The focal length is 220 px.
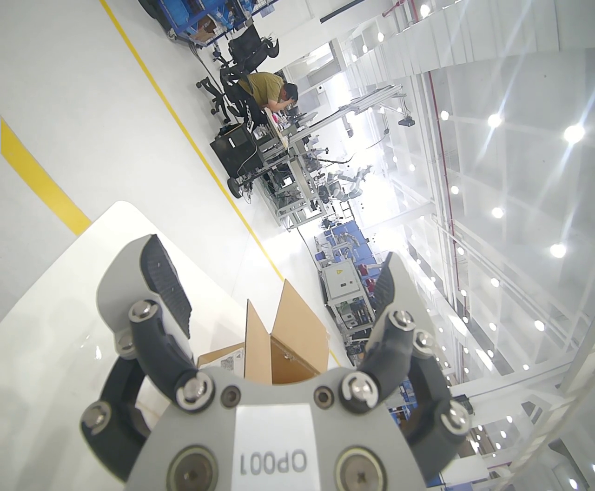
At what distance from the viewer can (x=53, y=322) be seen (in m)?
0.25

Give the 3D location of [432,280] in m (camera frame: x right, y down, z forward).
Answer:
(4.454, 1.143, 6.464)

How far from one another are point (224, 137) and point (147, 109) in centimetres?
92.9

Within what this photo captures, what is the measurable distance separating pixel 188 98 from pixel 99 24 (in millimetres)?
1080

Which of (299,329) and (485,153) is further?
(485,153)

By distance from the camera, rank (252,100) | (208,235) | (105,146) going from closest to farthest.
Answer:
(105,146)
(208,235)
(252,100)

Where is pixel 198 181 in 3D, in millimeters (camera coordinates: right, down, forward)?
(-748, -536, 1976)

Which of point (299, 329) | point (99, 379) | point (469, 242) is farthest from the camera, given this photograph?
point (469, 242)

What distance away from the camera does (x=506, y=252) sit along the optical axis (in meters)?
3.96

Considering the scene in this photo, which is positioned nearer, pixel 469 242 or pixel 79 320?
pixel 79 320

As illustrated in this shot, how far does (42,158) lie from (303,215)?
4048 mm

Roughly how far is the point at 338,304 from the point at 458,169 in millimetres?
3717

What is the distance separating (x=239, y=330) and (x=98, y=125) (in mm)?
1385

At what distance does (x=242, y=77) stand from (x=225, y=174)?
136.2 cm

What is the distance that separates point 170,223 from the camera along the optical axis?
144.8 cm

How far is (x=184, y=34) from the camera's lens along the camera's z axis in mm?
2528

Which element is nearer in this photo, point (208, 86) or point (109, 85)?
point (109, 85)

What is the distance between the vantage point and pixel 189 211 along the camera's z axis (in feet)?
5.53

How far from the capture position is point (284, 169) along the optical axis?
4233mm

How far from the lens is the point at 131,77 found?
1575mm

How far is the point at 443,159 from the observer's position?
4.58 metres

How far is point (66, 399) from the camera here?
23.0cm

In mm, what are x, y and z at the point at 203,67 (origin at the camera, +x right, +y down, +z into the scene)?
(-1247, -2757, 3404)
